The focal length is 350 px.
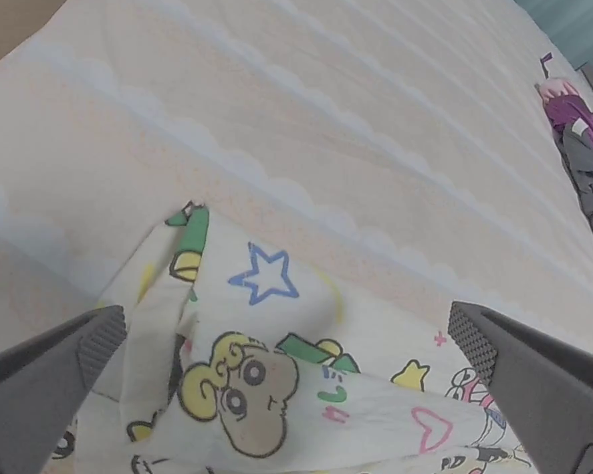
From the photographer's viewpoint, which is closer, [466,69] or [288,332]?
[288,332]

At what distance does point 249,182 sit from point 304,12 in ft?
0.55

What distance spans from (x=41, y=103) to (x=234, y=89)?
100mm

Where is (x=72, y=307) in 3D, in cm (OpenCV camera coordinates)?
(-7.8, 2.9, 11.2)

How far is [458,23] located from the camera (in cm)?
41.8

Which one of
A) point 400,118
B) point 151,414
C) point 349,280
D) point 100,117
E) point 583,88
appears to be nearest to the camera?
point 151,414

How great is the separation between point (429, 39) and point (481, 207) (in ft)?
0.69

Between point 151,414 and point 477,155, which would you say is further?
point 477,155

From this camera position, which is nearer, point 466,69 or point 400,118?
point 400,118

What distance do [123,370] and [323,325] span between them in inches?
3.13

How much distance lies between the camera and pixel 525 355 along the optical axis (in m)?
0.07

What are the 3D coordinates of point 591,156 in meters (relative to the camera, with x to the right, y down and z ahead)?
(0.436, -0.091, 0.409)

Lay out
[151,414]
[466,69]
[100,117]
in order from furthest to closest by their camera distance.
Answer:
[466,69]
[100,117]
[151,414]

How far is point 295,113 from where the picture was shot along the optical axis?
194 millimetres

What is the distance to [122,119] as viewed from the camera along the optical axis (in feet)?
0.46

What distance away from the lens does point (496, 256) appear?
255 millimetres

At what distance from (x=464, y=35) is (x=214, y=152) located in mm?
450

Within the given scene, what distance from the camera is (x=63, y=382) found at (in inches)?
2.64

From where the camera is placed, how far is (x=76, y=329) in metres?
0.08

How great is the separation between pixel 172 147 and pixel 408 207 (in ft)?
0.48

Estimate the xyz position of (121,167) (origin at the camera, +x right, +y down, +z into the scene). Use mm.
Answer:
(-74, -27, 135)

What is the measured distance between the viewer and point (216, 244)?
0.14m

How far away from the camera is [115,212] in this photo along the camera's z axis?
12.9cm
